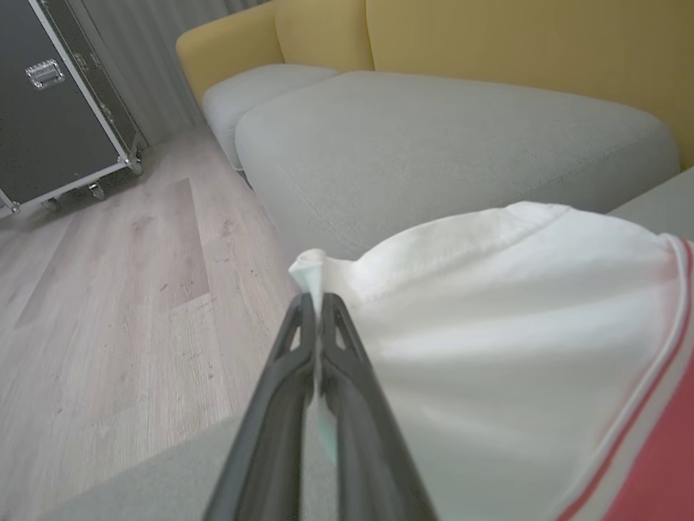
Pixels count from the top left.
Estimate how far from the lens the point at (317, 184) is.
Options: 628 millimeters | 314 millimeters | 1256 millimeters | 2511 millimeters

628 millimeters

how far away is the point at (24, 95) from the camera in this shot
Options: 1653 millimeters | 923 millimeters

1653 millimeters

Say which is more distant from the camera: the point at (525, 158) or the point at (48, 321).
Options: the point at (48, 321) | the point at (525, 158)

the point at (48, 321)

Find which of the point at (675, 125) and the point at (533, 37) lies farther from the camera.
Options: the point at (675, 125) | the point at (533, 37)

the point at (533, 37)

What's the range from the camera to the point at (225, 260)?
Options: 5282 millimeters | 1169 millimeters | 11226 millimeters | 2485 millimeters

1169 millimeters

